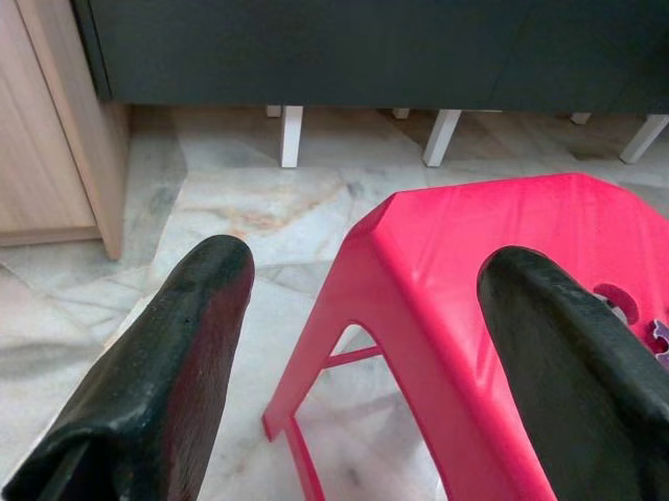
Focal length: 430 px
Which has the lower depth value, the surface at (372, 184) or the surface at (189, 308)? Answer: Going with the surface at (189, 308).
Tell me if the surface at (250, 356) is nearer to the camera than 37 cm. Answer: No.
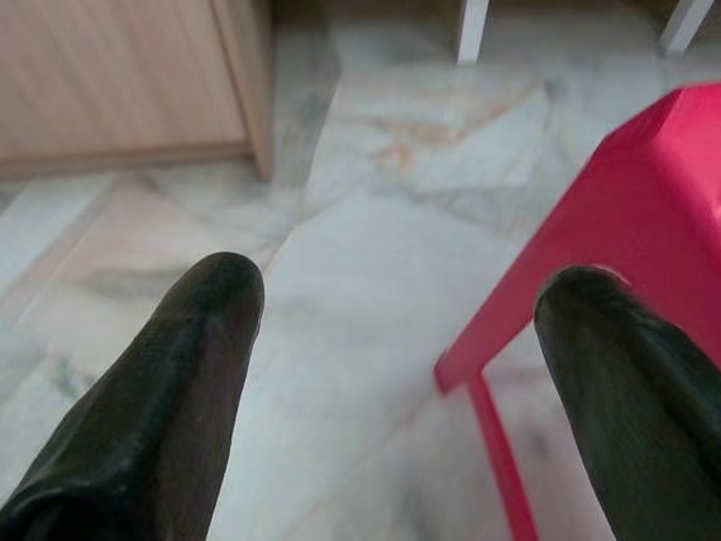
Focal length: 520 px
Which has the lower depth value, the surface at (663, 406) or the surface at (314, 353)? Answer: Going with the surface at (663, 406).
Tell me if the surface at (9, 386) is nearer to the camera than 42 cm. Answer: No.
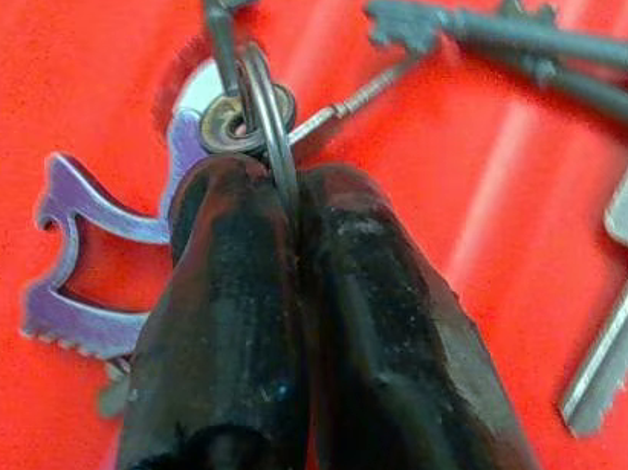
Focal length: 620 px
Which has the lower depth value, the surface at (260, 270) or the surface at (80, 191)? Answer: Going with the surface at (260, 270).
Tell me if the surface at (390, 151) is nearer to the camera than 21 cm. Answer: Yes.
